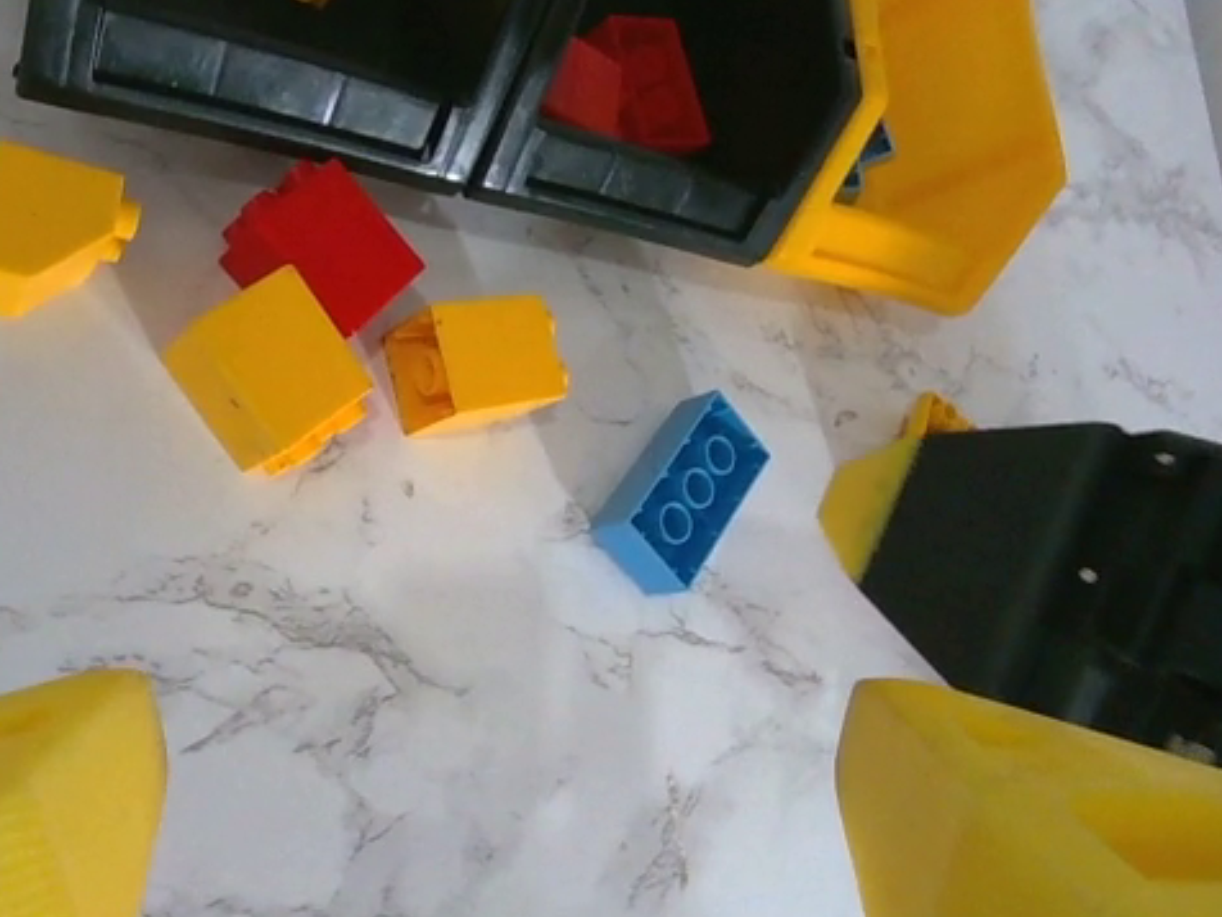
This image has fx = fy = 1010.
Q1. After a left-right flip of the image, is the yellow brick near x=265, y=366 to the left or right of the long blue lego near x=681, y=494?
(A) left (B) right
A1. (B)

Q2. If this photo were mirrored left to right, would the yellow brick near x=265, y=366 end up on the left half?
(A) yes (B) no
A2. (B)

